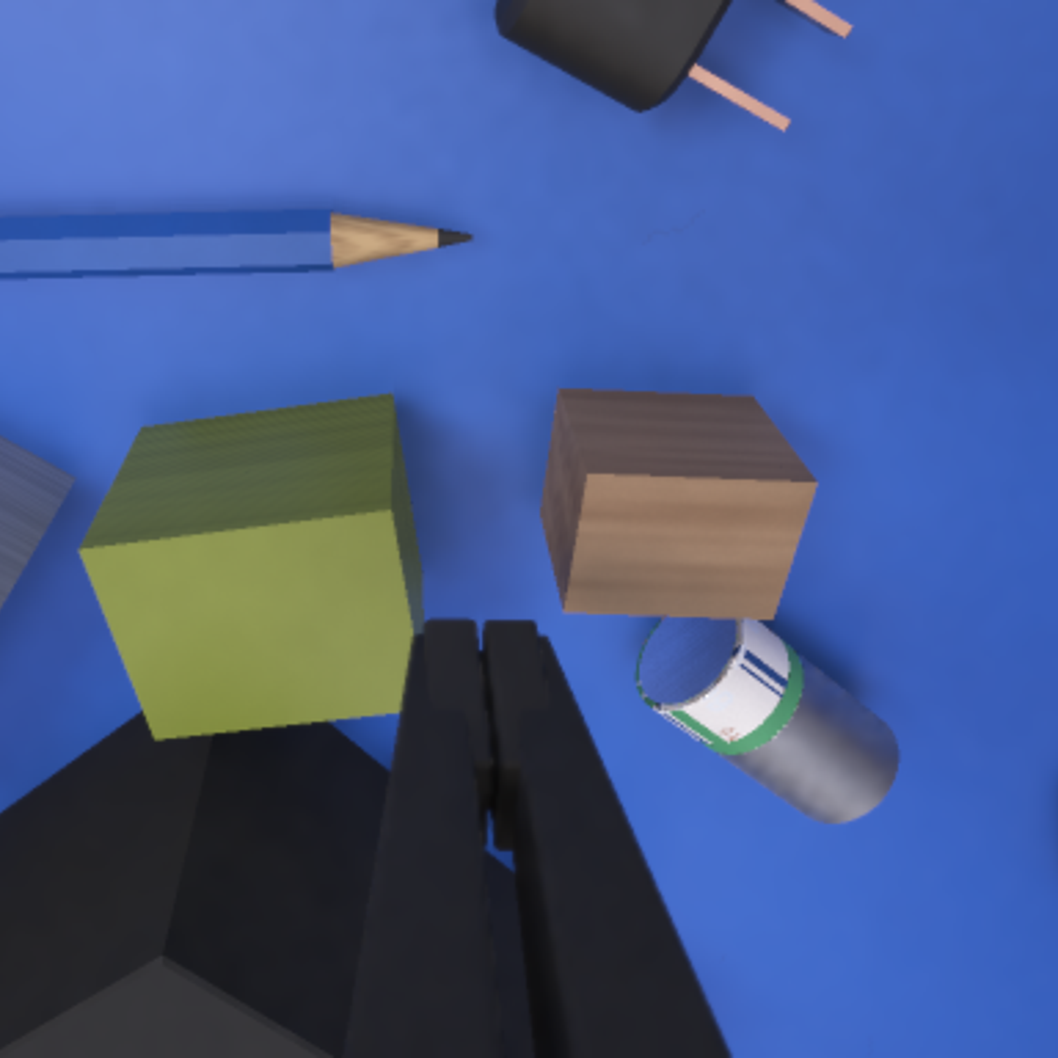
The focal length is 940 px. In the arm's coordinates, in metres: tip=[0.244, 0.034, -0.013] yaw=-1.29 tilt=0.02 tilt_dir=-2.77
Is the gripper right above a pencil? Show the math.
Pencil: at (56, 246)
Spot straight below the gripper: (452, 424)
Error right in the picture ~ -0.062 m
Error up in the picture ~ 0.034 m
Picture right, in the arm's axes = (cos(yaw), sin(yaw)) = (cos(-1.29), sin(-1.29)) = (0.277, -0.961)
Picture up, in the arm's axes = (-sin(yaw), cos(yaw)) = (0.961, 0.277)
Move = error right * picture right + error up * picture up = -0.062 * (0.277, -0.961) + 0.034 * (0.961, 0.277) = (0.015, 0.069) m
Goal = tip + move = (0.244, 0.034) + (0.015, 0.069) = (0.259, 0.103) m
Length of the move = sqrt(0.015**2 + 0.069**2) = 0.071 m
Lined up (within 0.02 m)? 0.071 >= 0.02, so no
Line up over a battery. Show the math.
Battery: at (770, 714)
Spot straight below the gripper: (452, 424)
Error right in the picture ~ 0.059 m
Error up in the picture ~ -0.047 m
Picture right, in the arm's axes = (cos(yaw), sin(yaw)) = (cos(-1.29), sin(-1.29)) = (0.277, -0.961)
Picture up, in the arm's axes = (-sin(yaw), cos(yaw)) = (0.961, 0.277)
Move = error right * picture right + error up * picture up = 0.059 * (0.277, -0.961) + (-0.047) * (0.961, 0.277) = (-0.029, -0.070) m
Goal = tip + move = (0.244, 0.034) + (-0.029, -0.070) = (0.215, -0.036) m
Length of the move = sqrt((-0.029)**2 + (-0.070)**2) = 0.076 m
Lined up before the move (within 0.02 m)? 0.076 >= 0.02, so no
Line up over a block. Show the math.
Block: at (263, 568)
Spot straight below the gripper: (452, 424)
Error right in the picture ~ -0.029 m
Error up in the picture ~ -0.004 m
Picture right, in the arm's axes = (cos(yaw), sin(yaw)) = (cos(-1.29), sin(-1.29)) = (0.277, -0.961)
Picture up, in the arm's axes = (-sin(yaw), cos(yaw)) = (0.961, 0.277)
Move = error right * picture right + error up * picture up = -0.029 * (0.277, -0.961) + (-0.004) * (0.961, 0.277) = (-0.012, 0.027) m
Goal = tip + move = (0.244, 0.034) + (-0.012, 0.027) = (0.232, 0.061) m
Length of the move = sqrt((-0.012)**2 + 0.027**2) = 0.030 m
Lined up before the move (within 0.02 m)? 0.030 >= 0.02, so no
